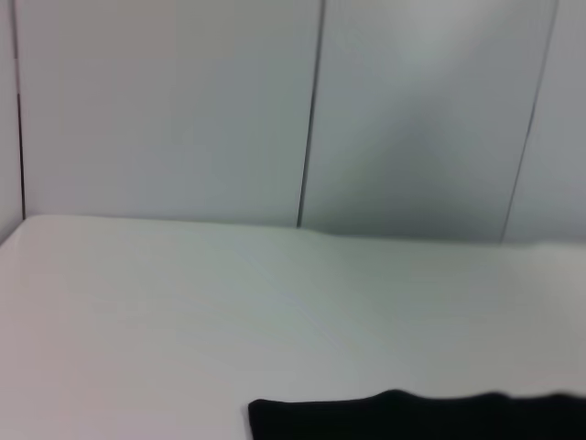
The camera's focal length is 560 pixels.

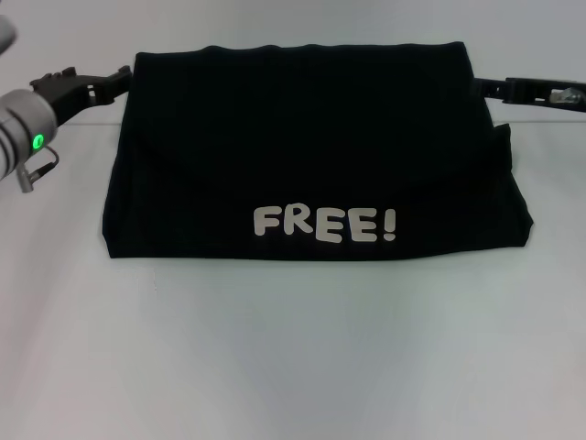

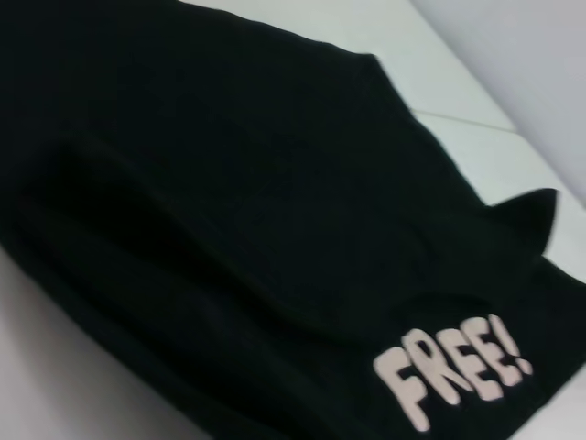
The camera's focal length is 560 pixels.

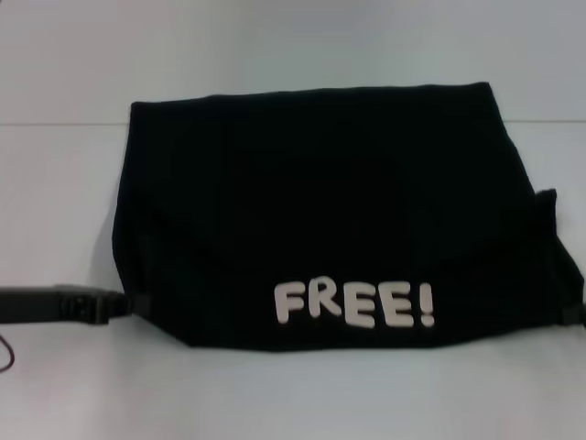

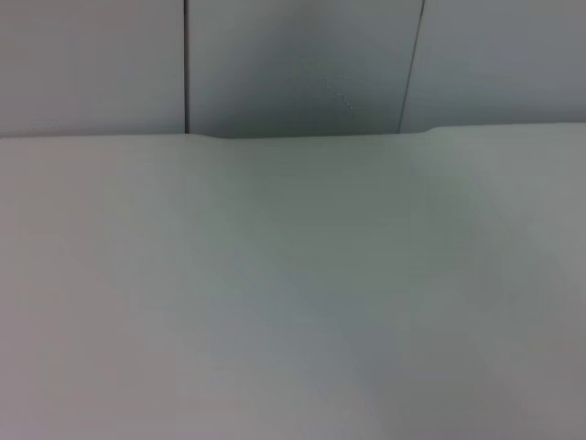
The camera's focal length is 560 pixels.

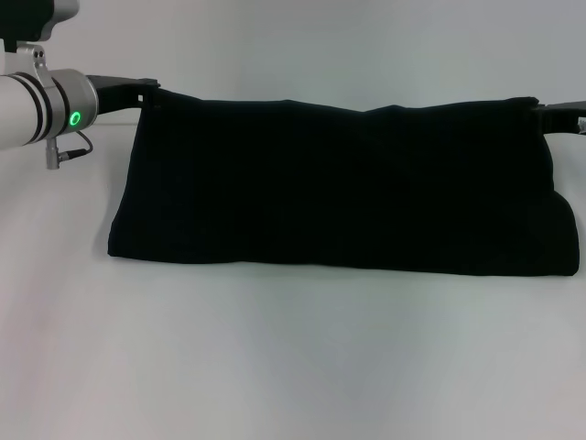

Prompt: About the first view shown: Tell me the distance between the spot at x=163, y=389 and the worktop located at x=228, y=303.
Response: roughly 16.1 centimetres

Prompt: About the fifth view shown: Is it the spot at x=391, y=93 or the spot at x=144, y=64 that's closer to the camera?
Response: the spot at x=144, y=64

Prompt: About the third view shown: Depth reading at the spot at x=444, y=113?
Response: roughly 74.9 centimetres

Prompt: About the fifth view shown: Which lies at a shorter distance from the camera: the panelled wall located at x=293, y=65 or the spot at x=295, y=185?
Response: the spot at x=295, y=185

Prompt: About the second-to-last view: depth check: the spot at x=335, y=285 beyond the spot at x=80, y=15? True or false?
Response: false

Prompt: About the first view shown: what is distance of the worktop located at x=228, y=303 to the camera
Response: roughly 59.1 centimetres

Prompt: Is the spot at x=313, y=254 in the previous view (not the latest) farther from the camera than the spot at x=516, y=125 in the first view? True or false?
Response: false

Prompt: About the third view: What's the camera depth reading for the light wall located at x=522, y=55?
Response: roughly 94.5 centimetres

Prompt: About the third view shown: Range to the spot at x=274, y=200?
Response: roughly 37.0 centimetres

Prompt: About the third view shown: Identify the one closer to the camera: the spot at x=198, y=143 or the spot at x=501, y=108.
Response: the spot at x=198, y=143

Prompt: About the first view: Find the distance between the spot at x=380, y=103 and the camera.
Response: roughly 80.8 centimetres

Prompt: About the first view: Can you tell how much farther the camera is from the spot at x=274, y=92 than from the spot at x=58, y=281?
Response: roughly 18.3 centimetres

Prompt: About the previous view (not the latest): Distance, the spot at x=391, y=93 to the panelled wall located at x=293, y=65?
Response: roughly 17.1 centimetres

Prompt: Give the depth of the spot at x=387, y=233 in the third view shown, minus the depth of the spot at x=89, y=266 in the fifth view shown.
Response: -7.2 centimetres

